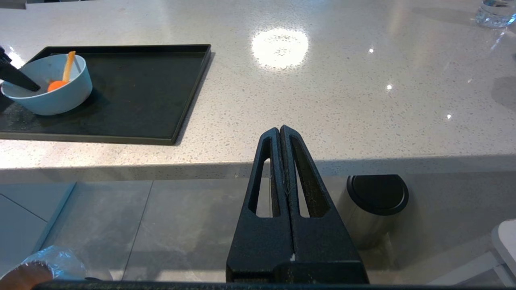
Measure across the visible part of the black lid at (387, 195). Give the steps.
Actual size ~ 18.3 cm
Edge pixels: (349, 195), (408, 195)
Apparent size = 408 - 349 = 59 px
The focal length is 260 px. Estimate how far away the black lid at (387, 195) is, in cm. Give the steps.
Depth = focal length * actual size / apparent size = 260 * 18.3 / 59 = 80.6 cm
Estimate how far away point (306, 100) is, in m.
0.382
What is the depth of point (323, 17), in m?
0.540
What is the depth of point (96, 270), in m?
0.973
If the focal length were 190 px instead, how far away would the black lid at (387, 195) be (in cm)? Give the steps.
Depth = focal length * actual size / apparent size = 190 * 18.3 / 59 = 58.9 cm
